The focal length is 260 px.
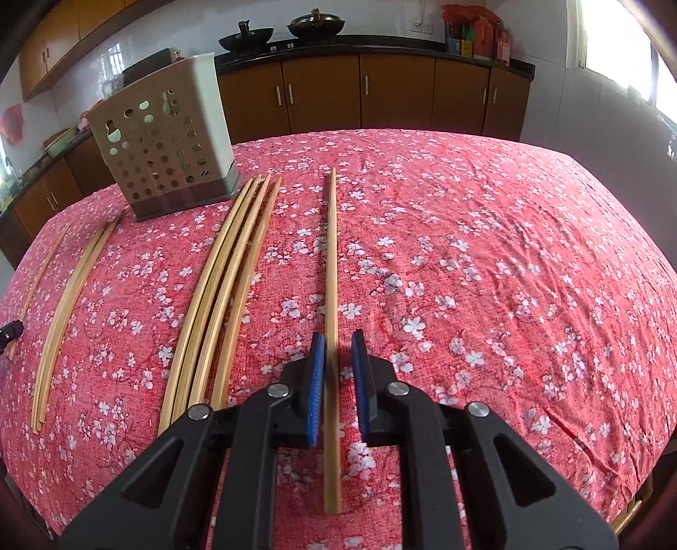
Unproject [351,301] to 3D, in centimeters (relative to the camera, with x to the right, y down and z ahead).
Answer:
(0.7, 1.5, 14.6)

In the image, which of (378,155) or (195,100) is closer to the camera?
(195,100)

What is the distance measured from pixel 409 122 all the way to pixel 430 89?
9.07 inches

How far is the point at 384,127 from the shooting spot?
48.81 inches

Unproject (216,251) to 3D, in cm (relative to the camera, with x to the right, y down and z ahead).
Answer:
(-8.6, -1.6, 17.0)

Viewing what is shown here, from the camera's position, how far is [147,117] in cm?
14.4

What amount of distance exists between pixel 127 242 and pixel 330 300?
22.1 cm

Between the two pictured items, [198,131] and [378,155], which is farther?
[378,155]

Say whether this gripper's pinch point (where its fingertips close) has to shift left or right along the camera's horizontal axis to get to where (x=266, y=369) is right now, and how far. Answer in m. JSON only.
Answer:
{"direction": "left", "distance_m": 0.037}

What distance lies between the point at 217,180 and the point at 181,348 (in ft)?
0.516

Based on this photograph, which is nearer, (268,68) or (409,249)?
(409,249)

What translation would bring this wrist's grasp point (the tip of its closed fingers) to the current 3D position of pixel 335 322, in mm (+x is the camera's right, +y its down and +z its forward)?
(-3, -12, 6)

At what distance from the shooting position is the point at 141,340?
0.130 meters

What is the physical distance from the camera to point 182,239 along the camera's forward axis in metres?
0.193

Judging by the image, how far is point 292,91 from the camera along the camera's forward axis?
102.1 cm

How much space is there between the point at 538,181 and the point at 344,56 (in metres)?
1.153

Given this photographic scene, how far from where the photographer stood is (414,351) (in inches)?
4.84

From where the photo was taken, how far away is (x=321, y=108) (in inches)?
43.93

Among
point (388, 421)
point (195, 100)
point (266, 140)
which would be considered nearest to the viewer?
point (388, 421)

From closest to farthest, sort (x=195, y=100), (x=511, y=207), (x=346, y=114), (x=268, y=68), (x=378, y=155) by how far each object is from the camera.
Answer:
(x=195, y=100) < (x=511, y=207) < (x=378, y=155) < (x=268, y=68) < (x=346, y=114)

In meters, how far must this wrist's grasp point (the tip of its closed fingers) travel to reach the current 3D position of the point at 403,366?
0.033

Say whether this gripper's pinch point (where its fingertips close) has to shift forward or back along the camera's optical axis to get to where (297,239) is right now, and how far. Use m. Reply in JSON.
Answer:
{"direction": "forward", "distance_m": 0.052}

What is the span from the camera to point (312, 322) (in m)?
0.138

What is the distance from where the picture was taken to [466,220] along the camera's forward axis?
7.47 inches

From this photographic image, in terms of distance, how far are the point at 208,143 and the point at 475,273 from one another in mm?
229

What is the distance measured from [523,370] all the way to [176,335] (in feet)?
0.655

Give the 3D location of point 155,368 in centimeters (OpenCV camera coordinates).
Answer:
(-10.8, 5.5, 11.9)
